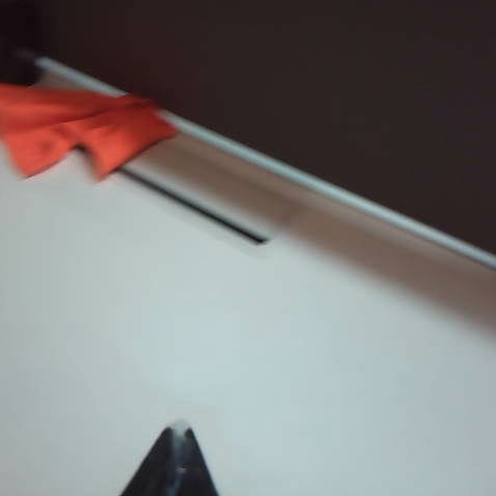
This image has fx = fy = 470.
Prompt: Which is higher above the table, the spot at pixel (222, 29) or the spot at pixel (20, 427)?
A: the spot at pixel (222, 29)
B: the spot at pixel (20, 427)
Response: A

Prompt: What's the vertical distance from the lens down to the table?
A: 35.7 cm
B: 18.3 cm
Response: A

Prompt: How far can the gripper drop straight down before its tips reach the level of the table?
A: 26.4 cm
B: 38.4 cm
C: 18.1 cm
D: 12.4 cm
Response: A

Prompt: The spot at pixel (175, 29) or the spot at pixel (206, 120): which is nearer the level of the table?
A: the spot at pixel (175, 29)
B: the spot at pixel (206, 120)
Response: B

